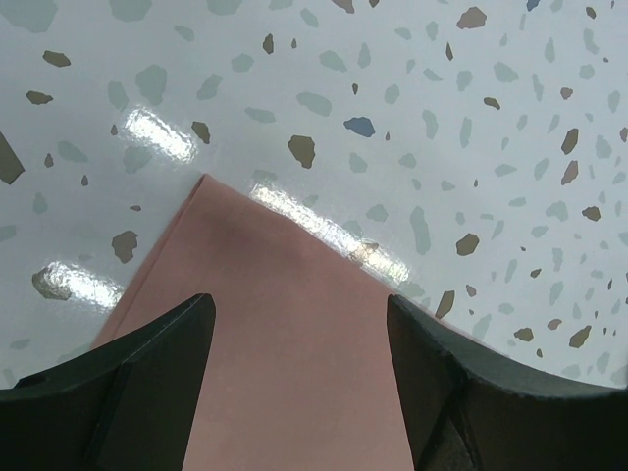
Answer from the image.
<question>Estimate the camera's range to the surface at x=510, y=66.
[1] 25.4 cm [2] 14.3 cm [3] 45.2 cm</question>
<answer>1</answer>
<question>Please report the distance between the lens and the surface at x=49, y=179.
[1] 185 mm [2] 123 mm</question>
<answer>1</answer>
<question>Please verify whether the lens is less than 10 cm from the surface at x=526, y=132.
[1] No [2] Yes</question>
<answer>1</answer>
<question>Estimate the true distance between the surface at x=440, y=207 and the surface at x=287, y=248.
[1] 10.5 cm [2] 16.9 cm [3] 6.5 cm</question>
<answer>1</answer>
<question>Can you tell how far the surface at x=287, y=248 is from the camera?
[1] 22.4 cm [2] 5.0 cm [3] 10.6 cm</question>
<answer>1</answer>
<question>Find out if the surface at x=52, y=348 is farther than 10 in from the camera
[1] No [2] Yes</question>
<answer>1</answer>
